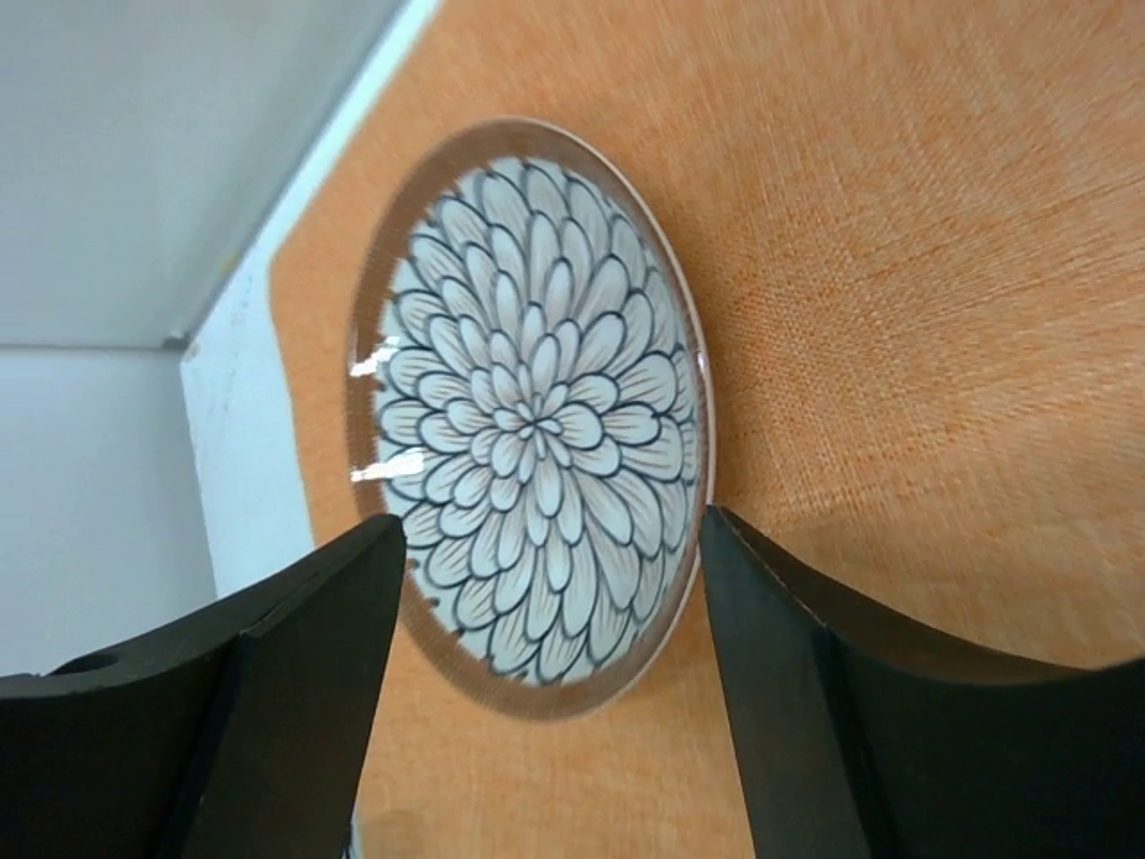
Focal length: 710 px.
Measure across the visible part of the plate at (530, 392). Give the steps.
Actual size ≈ 19.3 cm
Edges: (530, 120), (530, 716)
Size in the image = 716 - 120 = 596 px
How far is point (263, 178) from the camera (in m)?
0.479
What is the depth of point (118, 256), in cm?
53.3
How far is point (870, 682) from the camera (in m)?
0.063
